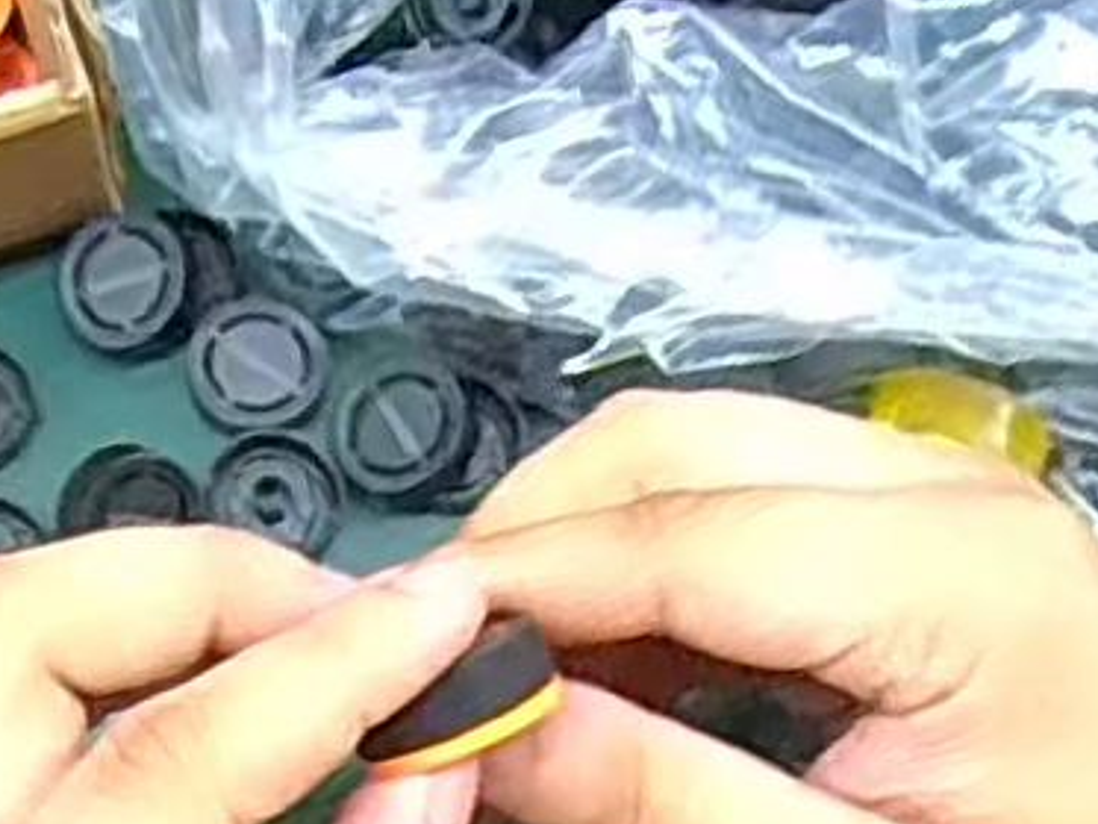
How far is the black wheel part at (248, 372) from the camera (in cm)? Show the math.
Opposite edges: (185, 364), (331, 364)
True size ≈ 2.7 cm
Size in pixels = 331 - 185 = 146 px
Focal length ≈ 1950 px
Distance = focal length · true size / size in pixels = 1950 · 2.7 / 146 = 36.1 cm
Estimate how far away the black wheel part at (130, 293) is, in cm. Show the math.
Opposite edges: (123, 212), (123, 357)
True size ≈ 2.7 cm
Size in pixels = 357 - 212 = 145 px
Distance = focal length · true size / size in pixels = 1950 · 2.7 / 145 = 36.3 cm
